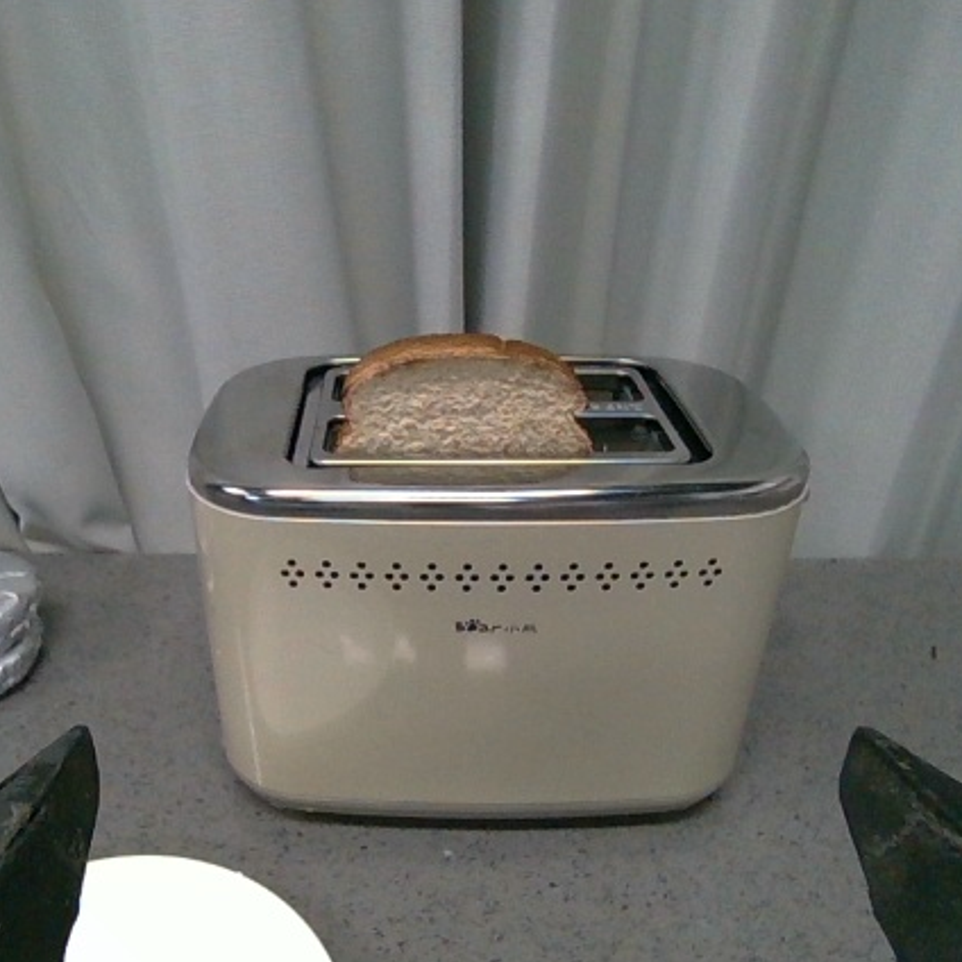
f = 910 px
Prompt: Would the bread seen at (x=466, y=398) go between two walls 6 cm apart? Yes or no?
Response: Yes.

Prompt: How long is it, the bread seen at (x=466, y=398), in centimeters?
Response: 9.5 cm.

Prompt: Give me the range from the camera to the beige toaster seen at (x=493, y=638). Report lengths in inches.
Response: 14.3 in.

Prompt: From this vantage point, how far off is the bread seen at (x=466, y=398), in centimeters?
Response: 34.8 cm.

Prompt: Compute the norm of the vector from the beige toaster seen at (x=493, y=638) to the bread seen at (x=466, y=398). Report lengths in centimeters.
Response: 9.6 cm.

